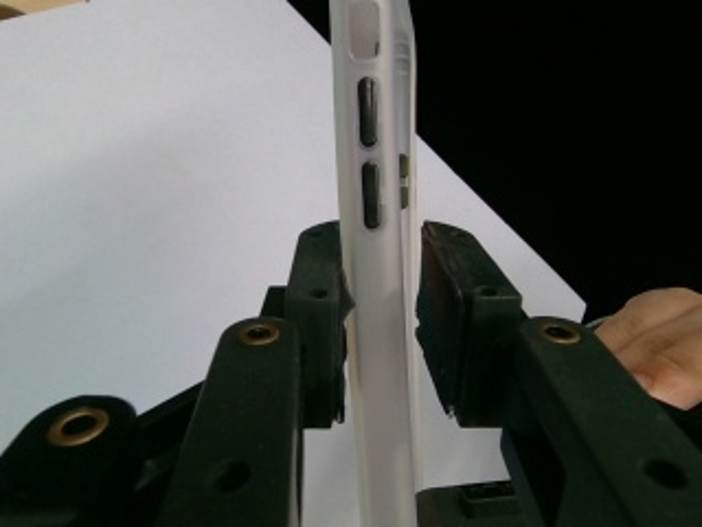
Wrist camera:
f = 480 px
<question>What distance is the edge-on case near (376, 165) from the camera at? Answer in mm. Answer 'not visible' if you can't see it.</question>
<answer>Its depth is about 90mm.</answer>
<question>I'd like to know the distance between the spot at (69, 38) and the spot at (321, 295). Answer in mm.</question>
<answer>They're about 352mm apart.</answer>
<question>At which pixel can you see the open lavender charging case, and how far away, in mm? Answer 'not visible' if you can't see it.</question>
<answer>not visible</answer>
